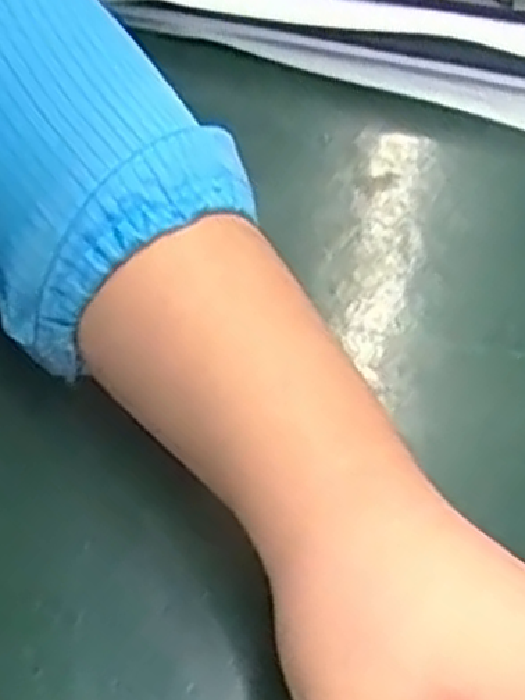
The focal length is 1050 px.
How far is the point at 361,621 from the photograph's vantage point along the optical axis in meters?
0.273

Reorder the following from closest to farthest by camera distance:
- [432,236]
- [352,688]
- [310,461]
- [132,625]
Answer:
[352,688] < [310,461] < [132,625] < [432,236]

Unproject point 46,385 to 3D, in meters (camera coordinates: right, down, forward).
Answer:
(-0.082, 0.013, 0.393)

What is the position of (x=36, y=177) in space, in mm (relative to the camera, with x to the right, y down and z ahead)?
(-78, -60, 361)

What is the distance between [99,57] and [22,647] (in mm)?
219

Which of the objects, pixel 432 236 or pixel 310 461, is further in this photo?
pixel 432 236

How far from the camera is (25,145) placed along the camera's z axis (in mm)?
367

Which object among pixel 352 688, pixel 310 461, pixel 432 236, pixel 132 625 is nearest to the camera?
pixel 352 688

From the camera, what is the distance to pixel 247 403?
1.027 feet

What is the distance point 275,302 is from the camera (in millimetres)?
343

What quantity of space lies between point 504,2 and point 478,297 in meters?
0.161

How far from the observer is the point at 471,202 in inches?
18.66

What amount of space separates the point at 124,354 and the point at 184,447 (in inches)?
1.51

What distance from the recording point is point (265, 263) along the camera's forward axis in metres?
0.359

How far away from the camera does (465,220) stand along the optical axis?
1.539ft

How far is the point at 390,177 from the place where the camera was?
47.4 centimetres

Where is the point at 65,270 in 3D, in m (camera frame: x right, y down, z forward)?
(-0.066, -0.027, 0.350)

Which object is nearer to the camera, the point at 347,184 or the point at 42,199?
the point at 42,199

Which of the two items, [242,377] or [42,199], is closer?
[242,377]

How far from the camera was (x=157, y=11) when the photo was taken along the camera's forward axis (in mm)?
503

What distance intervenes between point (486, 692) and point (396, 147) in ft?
0.932

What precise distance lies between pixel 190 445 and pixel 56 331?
6.9 cm

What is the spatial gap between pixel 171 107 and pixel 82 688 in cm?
21.2
